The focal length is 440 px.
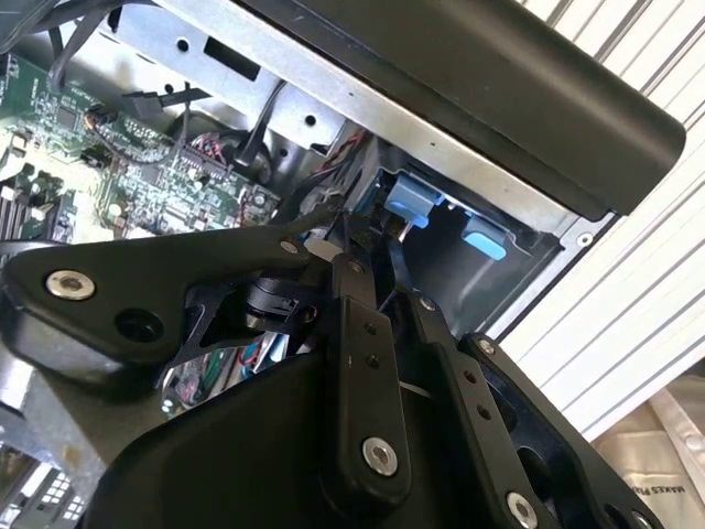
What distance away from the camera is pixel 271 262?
10.5 cm

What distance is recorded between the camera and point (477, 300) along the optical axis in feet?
0.630

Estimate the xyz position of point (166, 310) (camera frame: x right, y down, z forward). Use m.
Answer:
(-0.031, 0.008, 0.072)

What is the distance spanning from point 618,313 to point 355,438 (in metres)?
0.370

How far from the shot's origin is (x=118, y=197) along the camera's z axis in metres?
0.301

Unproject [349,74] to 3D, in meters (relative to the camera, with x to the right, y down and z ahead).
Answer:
(0.000, -0.053, 0.122)

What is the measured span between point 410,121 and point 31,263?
99 millimetres

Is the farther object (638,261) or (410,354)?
(638,261)

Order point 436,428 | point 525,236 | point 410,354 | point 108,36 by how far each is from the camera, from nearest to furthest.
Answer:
1. point 436,428
2. point 410,354
3. point 525,236
4. point 108,36

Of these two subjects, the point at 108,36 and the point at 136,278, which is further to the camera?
the point at 108,36

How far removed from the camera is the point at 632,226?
1.050 feet

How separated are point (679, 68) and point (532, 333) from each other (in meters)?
0.214

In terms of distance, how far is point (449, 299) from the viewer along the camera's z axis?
0.212 meters

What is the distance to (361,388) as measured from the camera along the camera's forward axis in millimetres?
74

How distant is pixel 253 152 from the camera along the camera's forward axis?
0.207 metres

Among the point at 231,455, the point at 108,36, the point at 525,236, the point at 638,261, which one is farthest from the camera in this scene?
the point at 638,261

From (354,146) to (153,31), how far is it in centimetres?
9.7

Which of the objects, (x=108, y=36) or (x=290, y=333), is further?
(x=108, y=36)

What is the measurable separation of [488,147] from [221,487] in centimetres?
11.3

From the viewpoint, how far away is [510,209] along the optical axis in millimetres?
139

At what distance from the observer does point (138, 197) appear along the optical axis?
0.301 metres

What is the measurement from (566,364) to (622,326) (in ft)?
0.187

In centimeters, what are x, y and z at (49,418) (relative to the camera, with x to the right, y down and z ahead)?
(-4.4, 2.3, 6.3)
